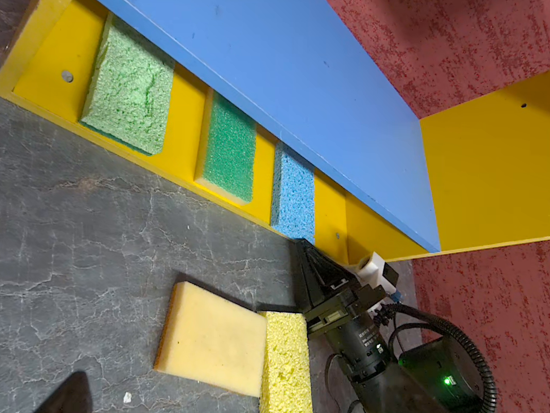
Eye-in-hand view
When listing objects in order starting from the image's right edge, does the green sponge near (126, 109) come after or before the gripper?
after
With x increasing to the right across the image, is the x-coordinate of the yellow sponge near (285, 405) greater than that of the green sponge near (126, 109)?
yes
